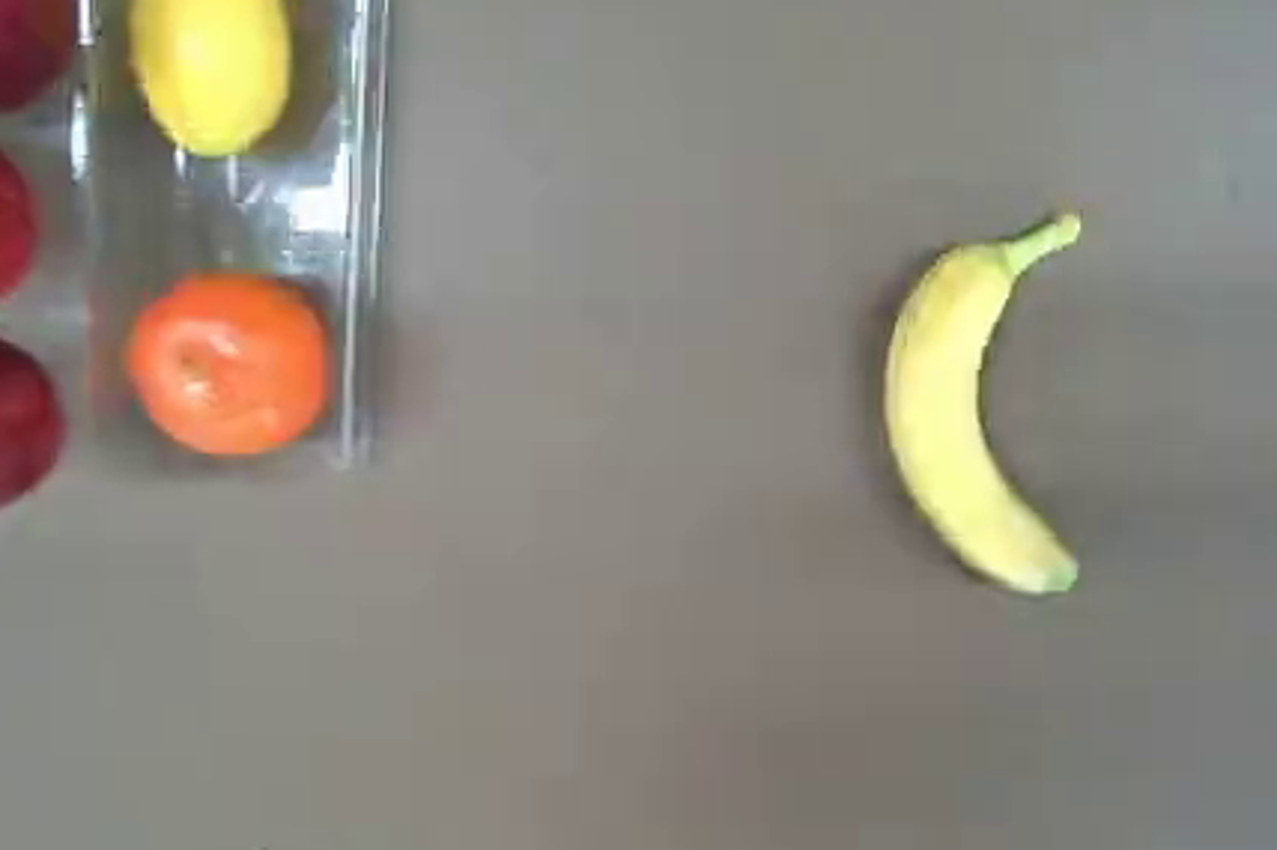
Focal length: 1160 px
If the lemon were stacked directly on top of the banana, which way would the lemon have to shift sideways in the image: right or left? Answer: right
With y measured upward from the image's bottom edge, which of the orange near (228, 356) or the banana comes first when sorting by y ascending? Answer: the banana
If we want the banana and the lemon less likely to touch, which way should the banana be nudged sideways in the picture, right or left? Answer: right
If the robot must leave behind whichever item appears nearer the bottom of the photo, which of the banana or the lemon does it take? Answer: the lemon
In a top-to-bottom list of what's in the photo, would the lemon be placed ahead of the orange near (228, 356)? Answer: yes
